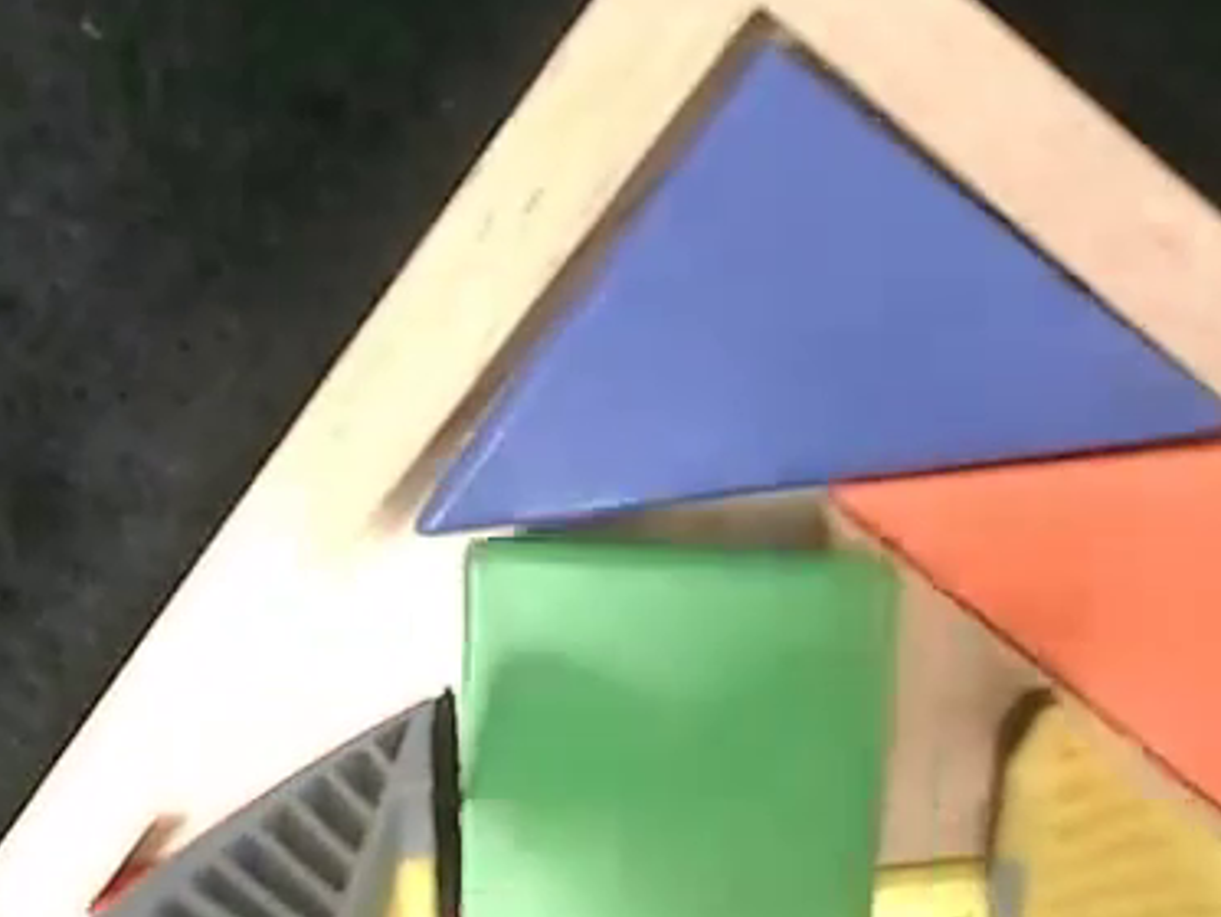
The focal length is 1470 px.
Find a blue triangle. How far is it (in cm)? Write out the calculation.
Position in the image: (810, 316)
Edge pixels: (769, 47), (826, 482)
Span in the image = √((826 - 769)² + (482 - 47)²) = 439 px
True span ≈ 3.9 cm
Distance from the camera = focal length · true span / span in the image = 1470 · 3.9 / 439 = 13.1 cm
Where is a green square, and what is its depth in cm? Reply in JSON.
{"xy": [679, 709], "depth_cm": 13.6}
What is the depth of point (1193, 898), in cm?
10.3
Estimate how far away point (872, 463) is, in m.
0.135
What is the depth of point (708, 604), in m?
0.133
